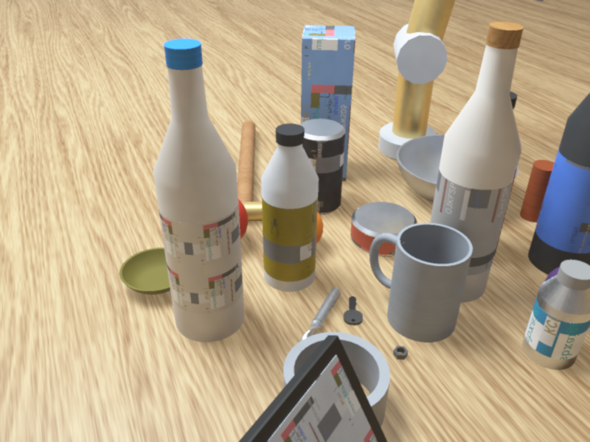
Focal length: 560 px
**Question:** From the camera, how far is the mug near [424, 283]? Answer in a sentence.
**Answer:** The mug near [424, 283] is at a depth of 0.554 m.

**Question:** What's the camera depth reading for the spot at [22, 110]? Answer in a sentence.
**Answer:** The estimated depth of the spot at [22, 110] from the camera is 1.115 m.

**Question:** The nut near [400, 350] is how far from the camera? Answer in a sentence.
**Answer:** The picture puts the nut near [400, 350] at a depth of 0.581 m.

